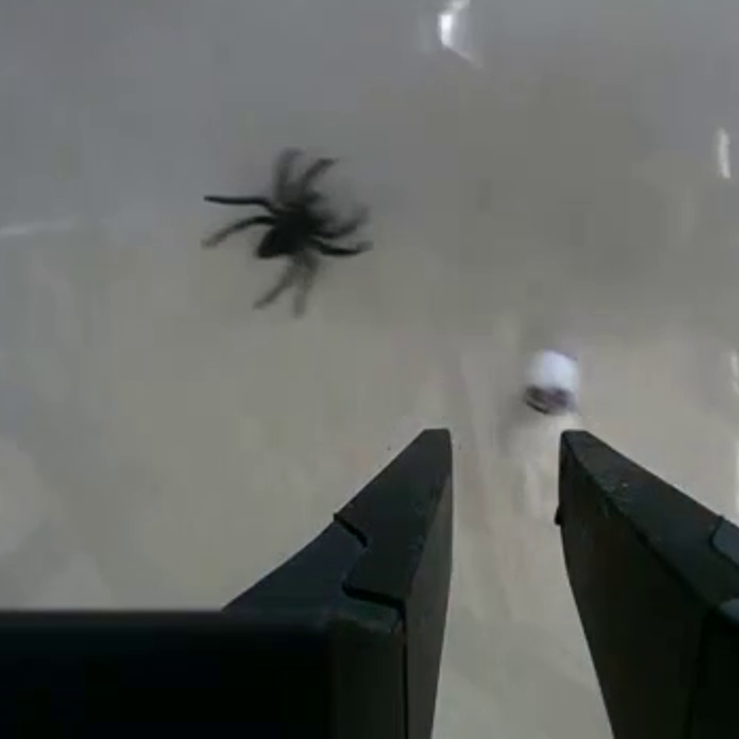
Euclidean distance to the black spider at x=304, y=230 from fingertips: 6.8 centimetres
